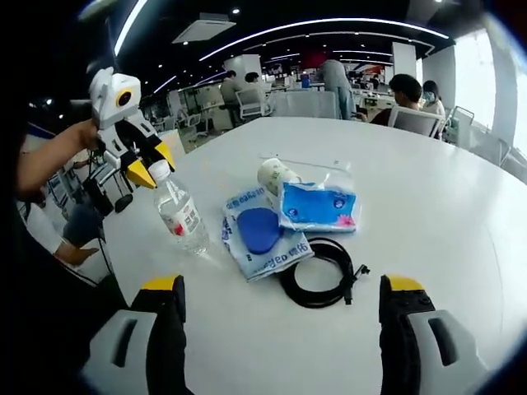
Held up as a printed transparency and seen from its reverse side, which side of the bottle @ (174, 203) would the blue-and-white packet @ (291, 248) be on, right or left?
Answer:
left
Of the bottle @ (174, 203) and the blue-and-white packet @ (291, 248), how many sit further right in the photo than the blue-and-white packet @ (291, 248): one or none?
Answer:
none
